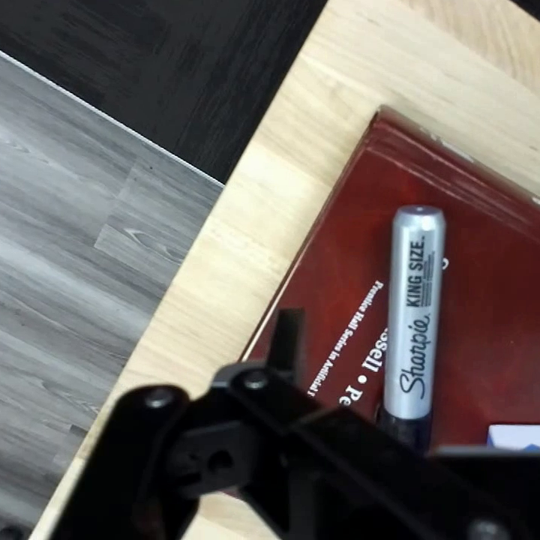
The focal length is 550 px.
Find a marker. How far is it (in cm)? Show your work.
Pixel: (403, 421)
Edges: (387, 326), (437, 330)
Span in the image = sqrt((437 - 387)^2 + (330 - 326)^2) = 50 px
Physical span ≈ 2.0 cm
Depth = focal length * physical span / span in the image = 550 * 2.0 / 50 = 22.0 cm
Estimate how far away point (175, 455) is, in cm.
9.8
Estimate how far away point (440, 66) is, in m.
0.241
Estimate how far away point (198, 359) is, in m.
0.292
